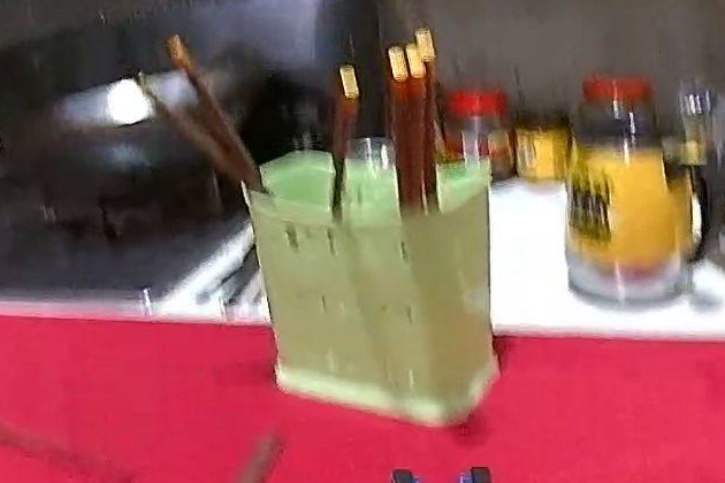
- the green utensil holder located at 380,298 width (m): 0.139
- the green utensil holder located at 380,298 z distance from camera (m): 0.407
